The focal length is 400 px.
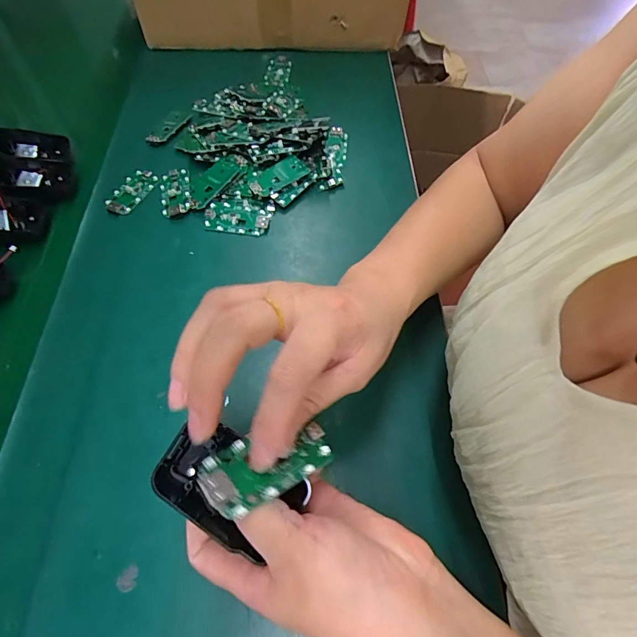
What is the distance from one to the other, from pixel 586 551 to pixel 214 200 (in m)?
0.394

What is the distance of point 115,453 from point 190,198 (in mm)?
251

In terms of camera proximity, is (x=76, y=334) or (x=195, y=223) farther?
(x=195, y=223)

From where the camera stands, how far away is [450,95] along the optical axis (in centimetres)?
87.6

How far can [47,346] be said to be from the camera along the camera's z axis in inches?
13.06

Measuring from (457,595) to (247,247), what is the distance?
0.321 m

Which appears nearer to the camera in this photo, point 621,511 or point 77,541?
point 621,511

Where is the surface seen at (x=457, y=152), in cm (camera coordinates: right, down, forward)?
(33.3, -39.8, 96.7)

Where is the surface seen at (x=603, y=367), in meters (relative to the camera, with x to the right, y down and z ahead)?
(0.127, 0.022, 0.179)

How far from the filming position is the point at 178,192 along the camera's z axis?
42.2cm

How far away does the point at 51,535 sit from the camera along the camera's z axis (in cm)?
26.9

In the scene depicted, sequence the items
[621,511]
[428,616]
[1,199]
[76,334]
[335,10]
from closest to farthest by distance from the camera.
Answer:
[621,511], [428,616], [76,334], [1,199], [335,10]

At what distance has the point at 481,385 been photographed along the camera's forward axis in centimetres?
19.4

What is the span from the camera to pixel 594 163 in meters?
0.196

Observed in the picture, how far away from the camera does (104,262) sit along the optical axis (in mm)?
378

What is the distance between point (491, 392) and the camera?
188 millimetres

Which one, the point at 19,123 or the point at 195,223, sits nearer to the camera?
the point at 195,223

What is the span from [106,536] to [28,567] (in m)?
0.049

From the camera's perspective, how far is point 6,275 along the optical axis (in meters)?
0.399

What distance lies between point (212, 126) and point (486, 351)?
401 mm

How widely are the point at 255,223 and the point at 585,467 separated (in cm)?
34.0

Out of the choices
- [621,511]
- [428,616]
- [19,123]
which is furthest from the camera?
[19,123]

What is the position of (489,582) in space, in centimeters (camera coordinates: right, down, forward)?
(11.7, 18.1, 27.6)
